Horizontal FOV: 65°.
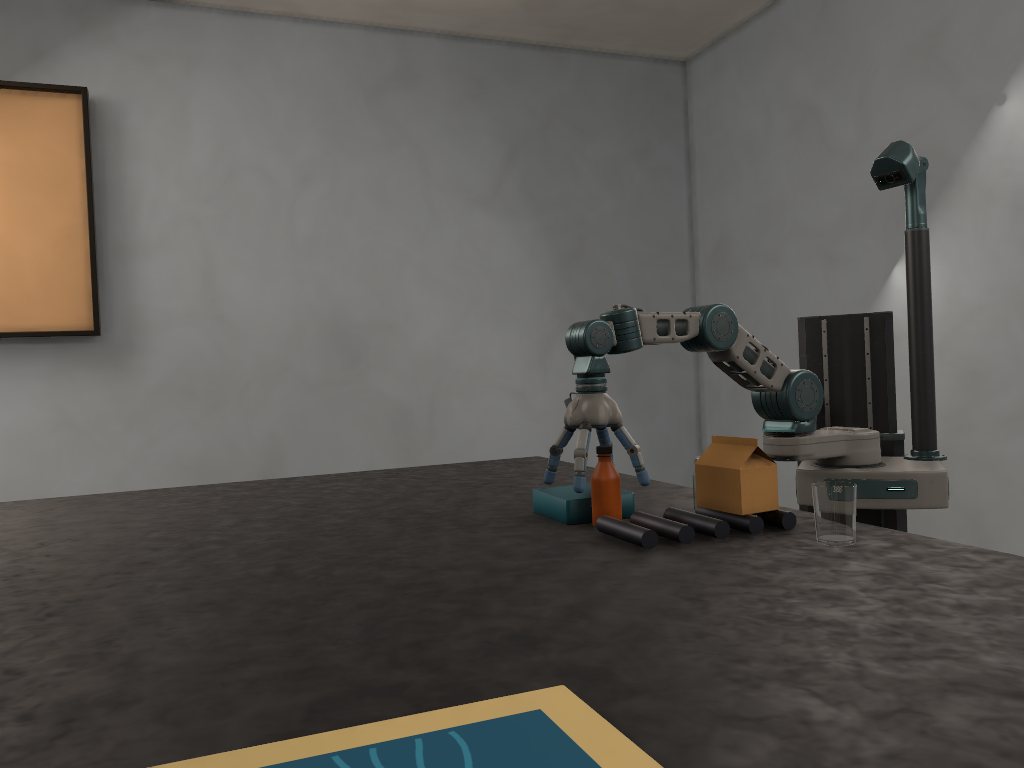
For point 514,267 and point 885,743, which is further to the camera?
point 514,267

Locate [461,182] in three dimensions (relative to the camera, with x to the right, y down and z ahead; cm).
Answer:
(-28.1, -111.9, 446.8)

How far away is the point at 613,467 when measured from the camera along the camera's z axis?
4.962ft

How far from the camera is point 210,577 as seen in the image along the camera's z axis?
125.5 centimetres

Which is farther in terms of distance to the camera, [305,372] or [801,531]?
[305,372]

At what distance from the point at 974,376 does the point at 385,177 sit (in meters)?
2.961

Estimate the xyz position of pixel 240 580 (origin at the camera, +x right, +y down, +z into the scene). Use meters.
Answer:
(-0.414, 0.300, 1.228)

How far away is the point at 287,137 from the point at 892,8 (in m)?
2.909

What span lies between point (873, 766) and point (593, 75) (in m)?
4.684

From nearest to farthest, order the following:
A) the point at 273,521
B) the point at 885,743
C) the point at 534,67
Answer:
1. the point at 885,743
2. the point at 273,521
3. the point at 534,67

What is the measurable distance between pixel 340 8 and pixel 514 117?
108.9 centimetres

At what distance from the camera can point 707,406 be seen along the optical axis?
16.248 feet

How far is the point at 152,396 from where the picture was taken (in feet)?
12.798

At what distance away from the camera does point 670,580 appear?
1.118 m

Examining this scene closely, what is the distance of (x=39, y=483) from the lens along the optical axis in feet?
12.230

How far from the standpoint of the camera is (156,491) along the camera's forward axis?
233.3 centimetres

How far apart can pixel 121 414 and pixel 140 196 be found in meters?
1.055

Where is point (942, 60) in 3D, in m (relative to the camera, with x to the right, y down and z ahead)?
(1.767, -1.328, 3.301)

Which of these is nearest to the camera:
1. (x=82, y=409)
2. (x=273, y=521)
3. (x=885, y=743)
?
(x=885, y=743)

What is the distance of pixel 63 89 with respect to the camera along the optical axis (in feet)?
12.071

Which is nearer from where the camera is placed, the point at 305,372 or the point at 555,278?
the point at 305,372

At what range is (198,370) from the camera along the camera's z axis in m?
3.976

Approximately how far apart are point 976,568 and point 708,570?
361 millimetres
